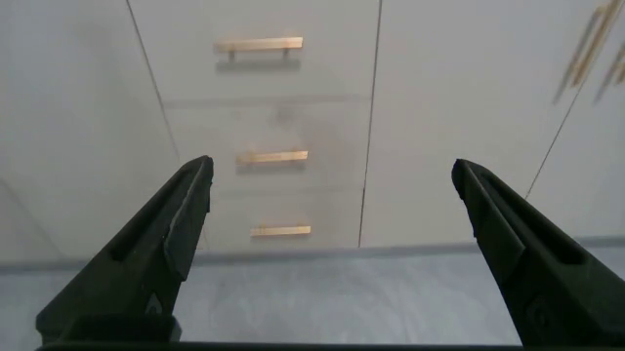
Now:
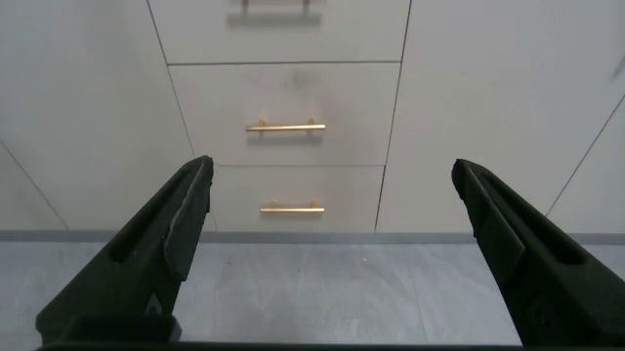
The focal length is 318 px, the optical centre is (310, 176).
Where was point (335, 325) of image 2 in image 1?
[325, 338]
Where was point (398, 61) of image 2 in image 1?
[370, 97]
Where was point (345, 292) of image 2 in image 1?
[333, 306]
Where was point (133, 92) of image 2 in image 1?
[130, 129]
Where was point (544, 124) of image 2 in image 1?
[502, 145]
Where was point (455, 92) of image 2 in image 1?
[422, 120]
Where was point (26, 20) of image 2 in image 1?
[34, 71]
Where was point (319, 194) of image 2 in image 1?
[306, 215]
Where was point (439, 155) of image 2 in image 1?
[413, 175]
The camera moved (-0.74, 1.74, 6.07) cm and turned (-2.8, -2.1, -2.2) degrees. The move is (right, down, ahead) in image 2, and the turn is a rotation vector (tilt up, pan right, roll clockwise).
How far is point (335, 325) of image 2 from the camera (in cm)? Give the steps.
In image 1: (325, 338)
Lens distortion: small
Corrected for the turn = (325, 338) rotated by (2.8, 2.1, 2.2) degrees = (330, 320)
Disparity in x = 330 - 335 = -5 px, too small to triangulate
Estimated depth ≈ 75.9 cm
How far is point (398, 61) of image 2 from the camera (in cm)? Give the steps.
In image 1: (370, 97)
Lens distortion: small
Corrected for the turn = (370, 97) rotated by (2.8, 2.1, 2.2) degrees = (386, 82)
Disparity in y = 82 - 61 = 21 px
Pixels from centre = 82 - 176 = -94 px
Depth = (focal length · move down - pixels from centre · move ahead) / disparity = (318 · 1.74 - (-94) · 6.07) / 21 = (553.32 - (-570.58)) / 21 = 1123.9 / 21 = 53.5 cm
